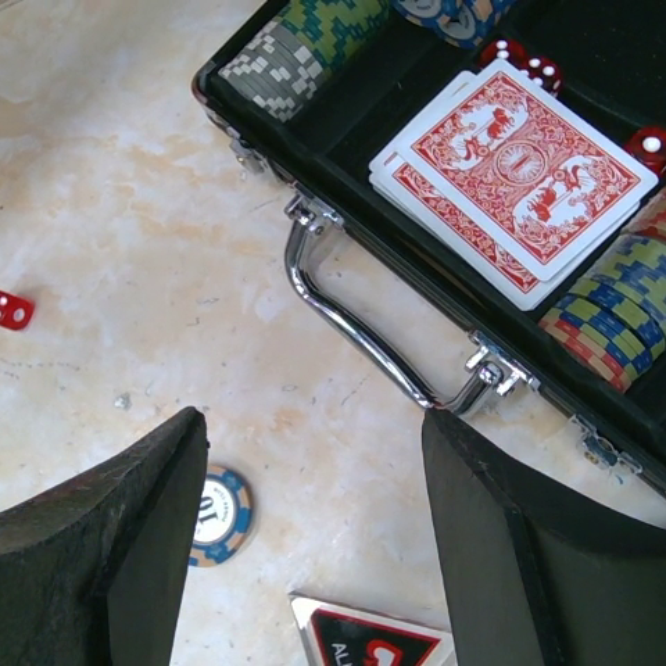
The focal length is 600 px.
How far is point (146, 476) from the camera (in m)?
0.099
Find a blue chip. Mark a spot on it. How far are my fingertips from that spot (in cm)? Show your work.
Where the fingertips would meet: at (317, 420), depth ≈ 14.9 cm
Blue chip: at (221, 514), depth ≈ 26.1 cm
Ahead = object depth - fingertip depth = 26.1 - 14.9 = 11.2 cm
Right of the fingertips ≈ -4.5 cm
Down from the fingertips ≈ 5.7 cm
Straight-line distance = √(ahead² + right² + down²) = √(11.2² + (-4.5)² + 5.7²) = 13.3 cm
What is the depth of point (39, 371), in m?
0.309
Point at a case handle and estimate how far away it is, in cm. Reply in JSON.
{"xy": [357, 326], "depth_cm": 26.7}
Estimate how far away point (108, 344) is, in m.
0.304
